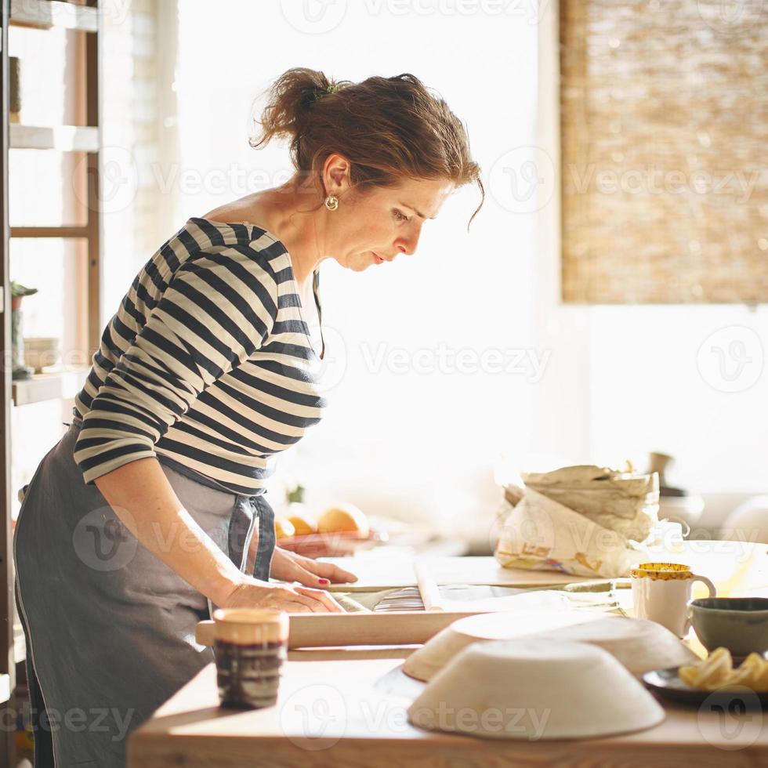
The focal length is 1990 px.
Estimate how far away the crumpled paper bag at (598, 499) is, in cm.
304.2
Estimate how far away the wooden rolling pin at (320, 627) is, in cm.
229.0
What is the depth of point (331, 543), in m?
3.48
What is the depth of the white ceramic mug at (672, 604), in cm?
241.6
